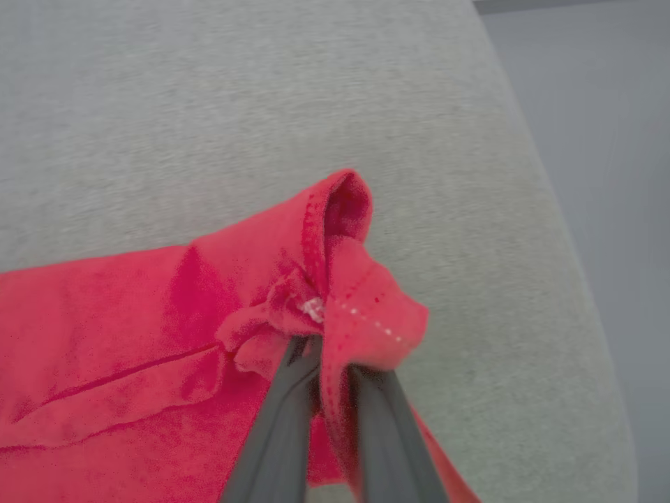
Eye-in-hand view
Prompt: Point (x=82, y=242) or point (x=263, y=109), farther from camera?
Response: Point (x=263, y=109)

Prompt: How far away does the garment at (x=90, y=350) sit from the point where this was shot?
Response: 0.160 m

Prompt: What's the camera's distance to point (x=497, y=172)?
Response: 0.203 m

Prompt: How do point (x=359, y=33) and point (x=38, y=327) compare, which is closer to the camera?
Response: Point (x=38, y=327)

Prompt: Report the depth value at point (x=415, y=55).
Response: 0.254 m

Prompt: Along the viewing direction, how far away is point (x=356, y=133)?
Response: 0.224 m

